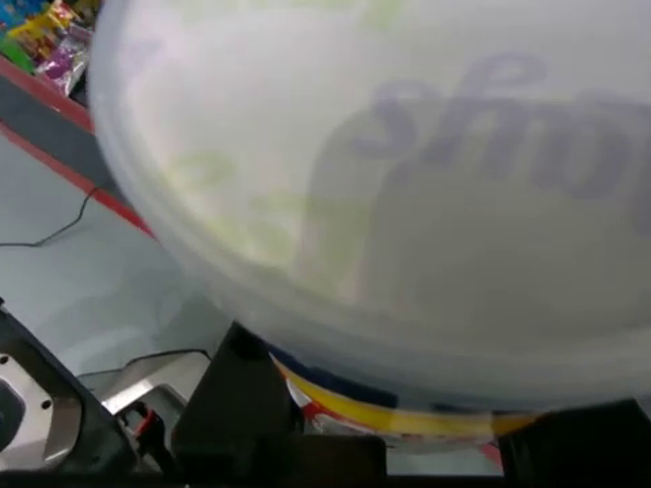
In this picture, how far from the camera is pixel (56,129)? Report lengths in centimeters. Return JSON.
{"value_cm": 138.4}
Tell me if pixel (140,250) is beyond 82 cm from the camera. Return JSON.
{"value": true}
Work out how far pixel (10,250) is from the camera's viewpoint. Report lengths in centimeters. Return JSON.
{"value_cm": 136.5}
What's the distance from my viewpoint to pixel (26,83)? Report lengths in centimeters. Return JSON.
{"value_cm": 96.9}
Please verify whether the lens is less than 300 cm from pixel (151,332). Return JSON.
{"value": true}
